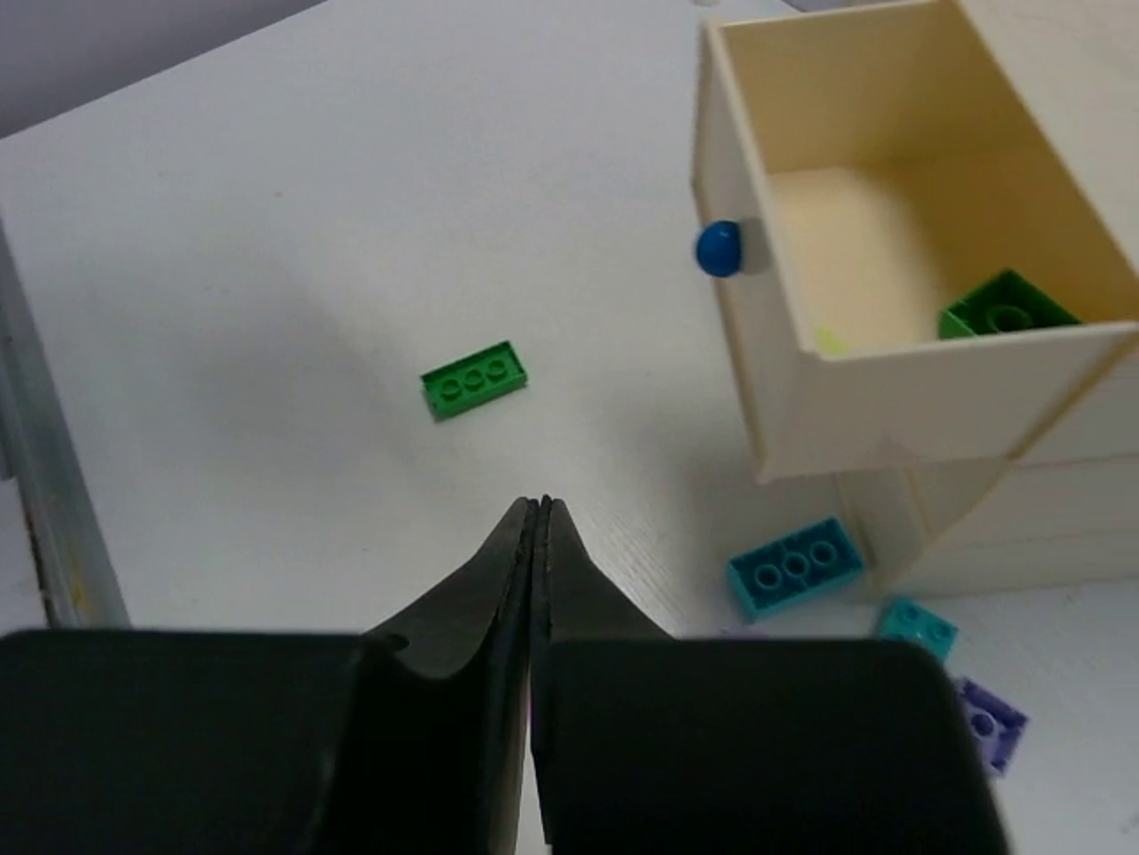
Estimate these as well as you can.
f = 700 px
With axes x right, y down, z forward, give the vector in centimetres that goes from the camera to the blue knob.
(4.9, -6.4, 23.2)
